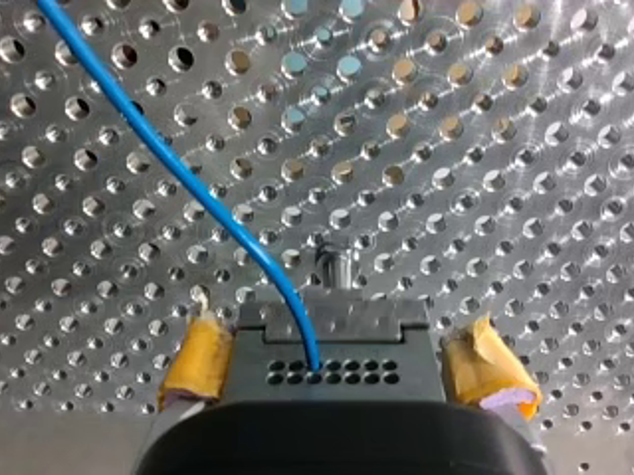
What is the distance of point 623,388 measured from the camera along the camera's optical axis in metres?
0.29

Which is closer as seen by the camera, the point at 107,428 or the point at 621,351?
the point at 621,351

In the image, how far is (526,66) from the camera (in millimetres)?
216

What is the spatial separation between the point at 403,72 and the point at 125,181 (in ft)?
0.38

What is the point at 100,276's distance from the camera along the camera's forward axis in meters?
0.26

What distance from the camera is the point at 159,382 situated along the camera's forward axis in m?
0.29

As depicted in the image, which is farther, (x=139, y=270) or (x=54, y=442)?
(x=54, y=442)

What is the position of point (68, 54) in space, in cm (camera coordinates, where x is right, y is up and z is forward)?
(-9.0, 6.6, 22.2)

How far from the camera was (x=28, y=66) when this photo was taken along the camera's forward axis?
0.22m

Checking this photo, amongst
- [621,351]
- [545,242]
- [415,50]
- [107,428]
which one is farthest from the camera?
[107,428]

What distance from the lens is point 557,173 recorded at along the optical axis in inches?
9.27

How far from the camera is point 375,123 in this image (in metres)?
0.23

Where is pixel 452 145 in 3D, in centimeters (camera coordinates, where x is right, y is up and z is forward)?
(5.3, 3.6, 23.1)

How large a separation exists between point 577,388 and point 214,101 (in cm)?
21.6

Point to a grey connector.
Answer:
(331, 331)

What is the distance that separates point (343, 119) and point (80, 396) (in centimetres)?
19.1

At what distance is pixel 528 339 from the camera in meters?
0.27

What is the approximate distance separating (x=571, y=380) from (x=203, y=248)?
0.19 metres
